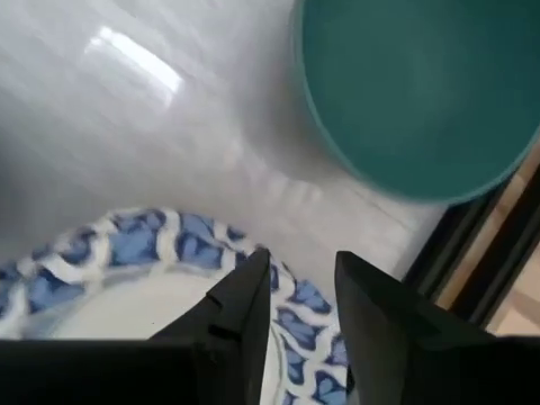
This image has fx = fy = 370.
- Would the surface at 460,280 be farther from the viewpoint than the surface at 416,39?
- yes
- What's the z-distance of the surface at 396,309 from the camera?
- approx. 6.8 cm
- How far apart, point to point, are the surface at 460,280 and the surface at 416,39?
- approx. 17.8 cm
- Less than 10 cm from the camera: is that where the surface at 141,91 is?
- no
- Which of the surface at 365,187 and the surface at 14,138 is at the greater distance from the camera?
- the surface at 365,187
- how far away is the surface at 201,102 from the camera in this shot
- approx. 20.6 cm
